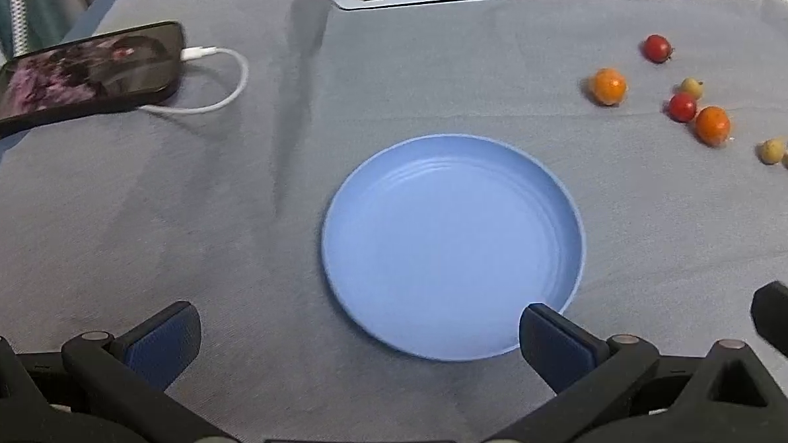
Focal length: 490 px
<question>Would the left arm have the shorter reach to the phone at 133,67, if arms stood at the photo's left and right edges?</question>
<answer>yes</answer>
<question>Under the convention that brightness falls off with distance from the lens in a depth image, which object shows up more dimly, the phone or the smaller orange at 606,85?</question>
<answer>the smaller orange</answer>
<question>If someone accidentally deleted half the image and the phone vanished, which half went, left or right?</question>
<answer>left</answer>
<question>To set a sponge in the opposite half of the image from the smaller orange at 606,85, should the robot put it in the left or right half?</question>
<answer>left</answer>
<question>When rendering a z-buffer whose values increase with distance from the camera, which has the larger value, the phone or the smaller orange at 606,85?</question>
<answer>the smaller orange</answer>
